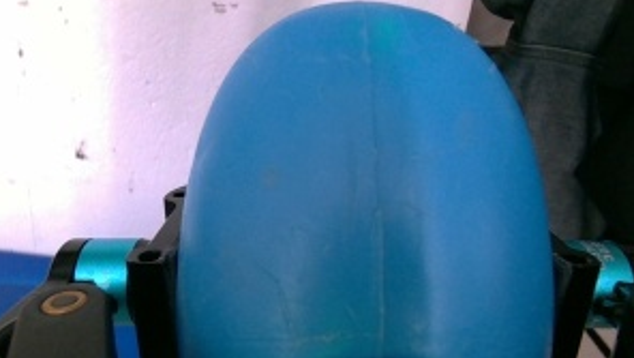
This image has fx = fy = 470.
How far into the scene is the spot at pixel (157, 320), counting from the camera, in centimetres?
7.9 cm

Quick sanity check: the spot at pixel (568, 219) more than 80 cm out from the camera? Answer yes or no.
No

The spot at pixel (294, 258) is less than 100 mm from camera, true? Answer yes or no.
Yes

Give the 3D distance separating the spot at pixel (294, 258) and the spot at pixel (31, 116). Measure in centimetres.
32.6 cm

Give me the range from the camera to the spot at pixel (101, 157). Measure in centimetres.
33.2 cm

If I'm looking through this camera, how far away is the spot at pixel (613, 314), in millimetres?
84 mm

